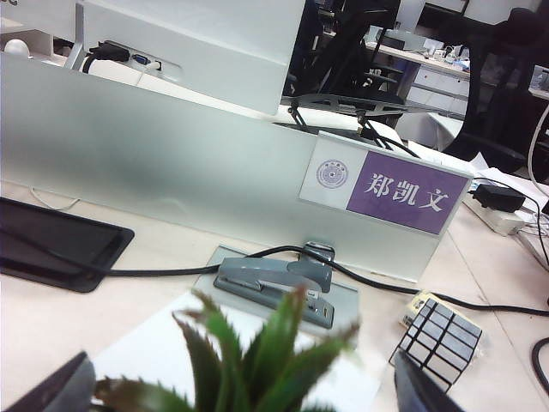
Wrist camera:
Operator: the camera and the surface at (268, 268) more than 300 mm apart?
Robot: yep
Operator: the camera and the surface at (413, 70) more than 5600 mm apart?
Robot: nope
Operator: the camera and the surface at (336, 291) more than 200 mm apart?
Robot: yep
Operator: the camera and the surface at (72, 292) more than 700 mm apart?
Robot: nope
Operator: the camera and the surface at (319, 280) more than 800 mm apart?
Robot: nope
